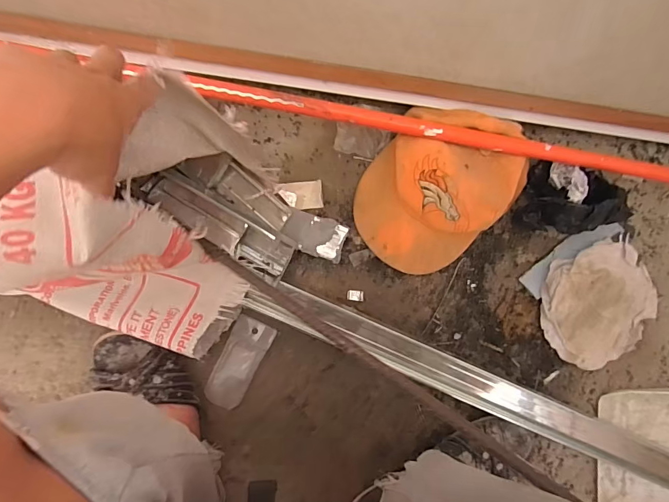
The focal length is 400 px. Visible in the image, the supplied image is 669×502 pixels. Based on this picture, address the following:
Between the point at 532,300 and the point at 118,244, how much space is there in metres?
0.51

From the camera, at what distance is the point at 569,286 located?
0.53 metres

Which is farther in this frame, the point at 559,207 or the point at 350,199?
the point at 350,199

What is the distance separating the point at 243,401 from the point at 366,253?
261mm

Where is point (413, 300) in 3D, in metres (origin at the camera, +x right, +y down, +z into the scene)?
(0.113, 0.069, 0.562)

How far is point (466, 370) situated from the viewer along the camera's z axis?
53.1 centimetres

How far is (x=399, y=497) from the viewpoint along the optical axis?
495 mm

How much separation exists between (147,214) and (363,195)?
0.932 feet

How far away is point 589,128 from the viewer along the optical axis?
1.732 ft

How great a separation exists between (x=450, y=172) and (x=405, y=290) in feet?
0.58

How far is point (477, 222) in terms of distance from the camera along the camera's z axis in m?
0.52

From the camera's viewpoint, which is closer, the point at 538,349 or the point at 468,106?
the point at 468,106

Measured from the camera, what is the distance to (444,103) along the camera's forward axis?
0.51 m

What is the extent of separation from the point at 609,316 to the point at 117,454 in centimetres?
58.9

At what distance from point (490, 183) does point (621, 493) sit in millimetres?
494

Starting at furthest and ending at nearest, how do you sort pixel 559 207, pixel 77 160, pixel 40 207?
pixel 559 207 → pixel 40 207 → pixel 77 160

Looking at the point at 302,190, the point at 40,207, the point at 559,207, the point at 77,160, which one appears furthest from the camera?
the point at 302,190

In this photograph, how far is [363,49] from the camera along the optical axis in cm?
47.6

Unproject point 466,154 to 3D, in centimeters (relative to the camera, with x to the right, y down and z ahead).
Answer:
(17.0, -12.4, 50.4)

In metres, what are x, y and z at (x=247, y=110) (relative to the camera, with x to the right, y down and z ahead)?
(-0.113, -0.187, 0.551)

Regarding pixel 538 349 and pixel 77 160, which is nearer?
pixel 77 160

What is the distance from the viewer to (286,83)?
523 mm

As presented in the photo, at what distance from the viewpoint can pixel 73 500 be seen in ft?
0.71
